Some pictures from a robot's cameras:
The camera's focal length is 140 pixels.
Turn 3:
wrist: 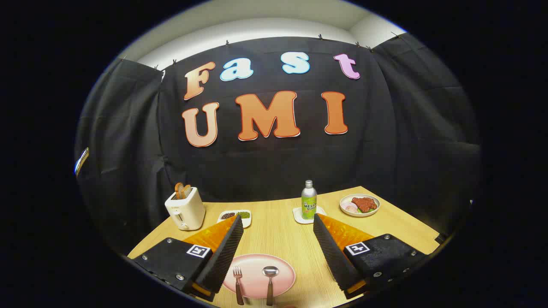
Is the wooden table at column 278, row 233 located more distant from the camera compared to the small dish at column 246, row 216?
No
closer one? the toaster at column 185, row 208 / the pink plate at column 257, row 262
The pink plate is nearer.
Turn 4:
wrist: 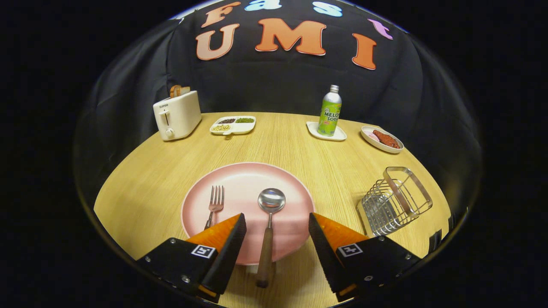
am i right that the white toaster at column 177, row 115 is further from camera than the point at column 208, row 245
Yes
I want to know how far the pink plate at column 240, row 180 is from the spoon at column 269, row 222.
Approximately 10.9 centimeters.
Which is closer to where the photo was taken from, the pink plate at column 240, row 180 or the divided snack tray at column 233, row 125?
Looks like the pink plate.
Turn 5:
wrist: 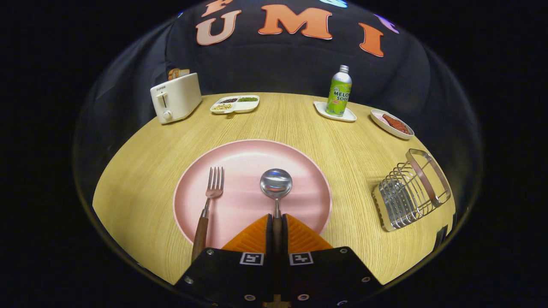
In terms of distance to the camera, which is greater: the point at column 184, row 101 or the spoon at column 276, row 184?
The point at column 184, row 101 is more distant.
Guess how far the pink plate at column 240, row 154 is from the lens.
The camera is 23.1 centimeters from the pink plate at column 240, row 154.
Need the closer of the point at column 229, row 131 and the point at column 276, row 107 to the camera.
Looks like the point at column 229, row 131.
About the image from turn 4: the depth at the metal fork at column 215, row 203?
The camera is 20.4 centimeters from the metal fork at column 215, row 203.
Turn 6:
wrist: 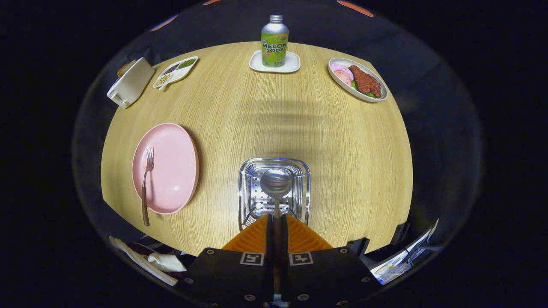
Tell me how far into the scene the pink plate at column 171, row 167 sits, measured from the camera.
Close to 22.7 centimeters.
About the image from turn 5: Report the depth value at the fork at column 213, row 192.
Around 17.2 centimeters.
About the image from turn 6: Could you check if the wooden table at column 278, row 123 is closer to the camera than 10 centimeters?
No
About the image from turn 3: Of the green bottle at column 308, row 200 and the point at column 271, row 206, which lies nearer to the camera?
The green bottle at column 308, row 200 is closer.
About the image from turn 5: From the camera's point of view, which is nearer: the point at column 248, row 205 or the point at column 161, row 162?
I'd say the point at column 248, row 205.
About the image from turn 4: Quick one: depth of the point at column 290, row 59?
52.2 centimeters from the camera.
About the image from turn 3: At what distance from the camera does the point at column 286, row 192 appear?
Roughly 84.8 centimeters.
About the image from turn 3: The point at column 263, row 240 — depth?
41.9 centimeters or so.
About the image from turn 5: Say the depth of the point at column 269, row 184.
17.7 centimeters from the camera.
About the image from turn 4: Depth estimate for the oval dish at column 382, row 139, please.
Approximately 42.0 centimeters.
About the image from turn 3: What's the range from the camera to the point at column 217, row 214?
60.5 centimeters from the camera.
